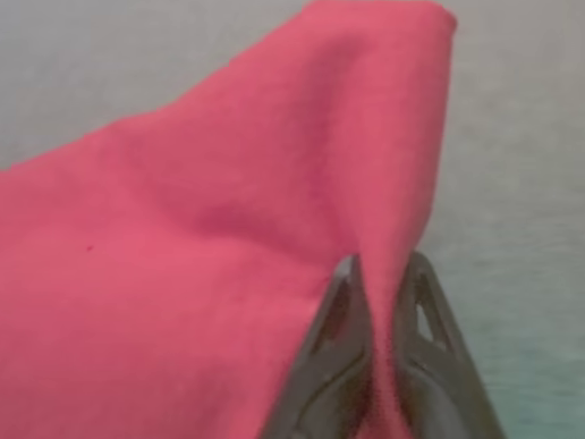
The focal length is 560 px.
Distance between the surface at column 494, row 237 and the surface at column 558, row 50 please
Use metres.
My estimate is 0.095 meters.
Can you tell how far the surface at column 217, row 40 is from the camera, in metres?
The camera is 0.243 meters from the surface at column 217, row 40.
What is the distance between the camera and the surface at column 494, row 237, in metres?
The surface at column 494, row 237 sits about 0.160 meters away.
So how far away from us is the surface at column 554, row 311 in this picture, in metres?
0.144 meters.
